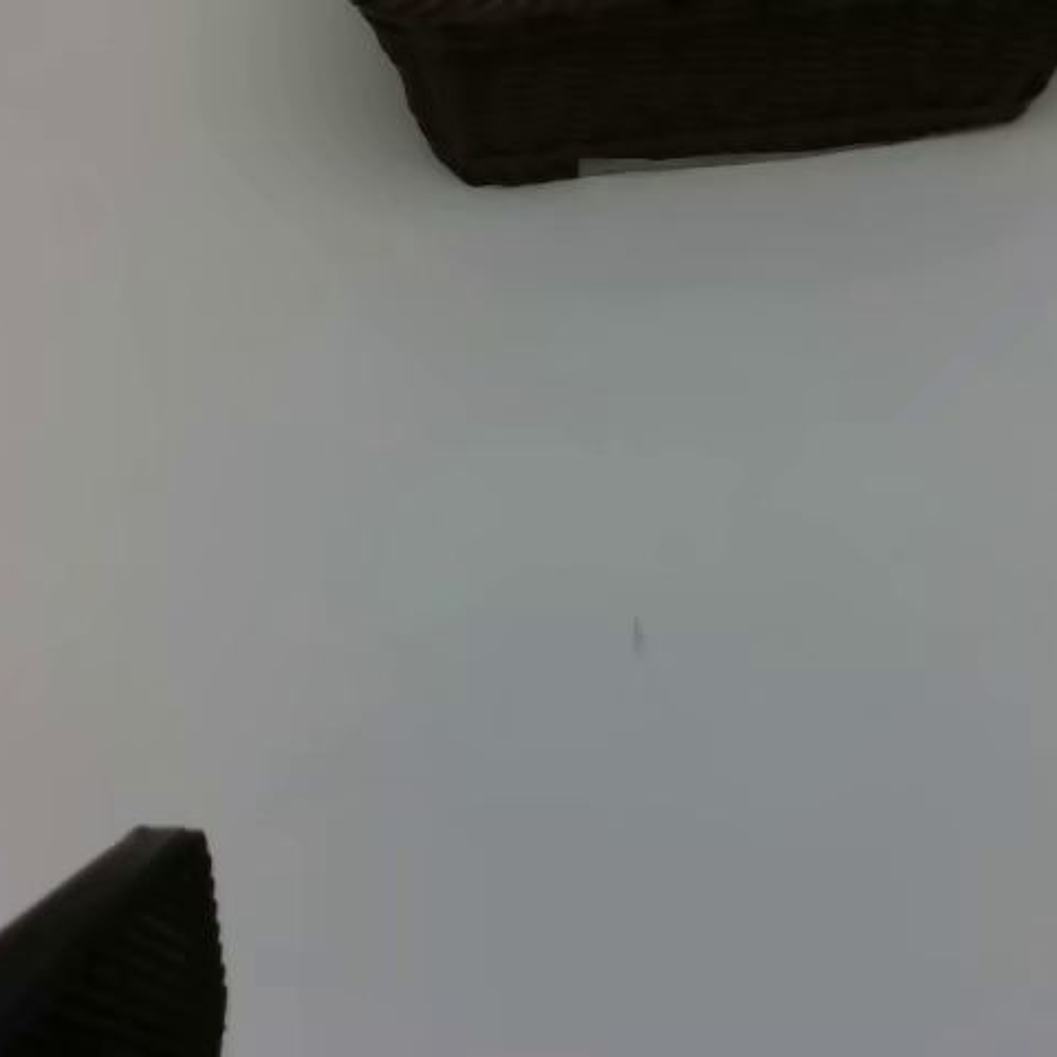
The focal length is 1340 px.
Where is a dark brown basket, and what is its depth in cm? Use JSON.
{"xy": [527, 89], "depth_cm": 46.5}
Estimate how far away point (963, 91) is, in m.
0.51
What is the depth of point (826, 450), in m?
0.45
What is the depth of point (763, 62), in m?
0.47
